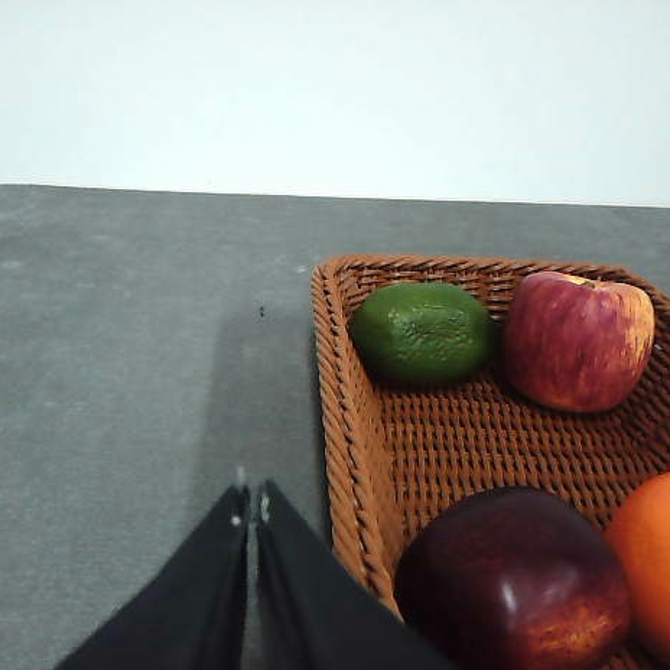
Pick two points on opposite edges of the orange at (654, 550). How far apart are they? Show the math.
Actual size ≈ 5.9 cm
Opposite edges: (654, 478), (654, 651)
Size in the image = 651 − 478 = 173 px
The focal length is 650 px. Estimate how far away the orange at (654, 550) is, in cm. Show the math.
Depth = focal length × actual size ÷ size in the image = 650 × 5.9 ÷ 173 = 22.2 cm
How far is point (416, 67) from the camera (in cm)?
66.9
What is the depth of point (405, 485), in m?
0.303
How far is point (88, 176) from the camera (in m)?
0.730
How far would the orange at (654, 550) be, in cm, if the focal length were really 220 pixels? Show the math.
Depth = focal length × actual size ÷ size in the image = 220 × 5.9 ÷ 173 = 7.5 cm
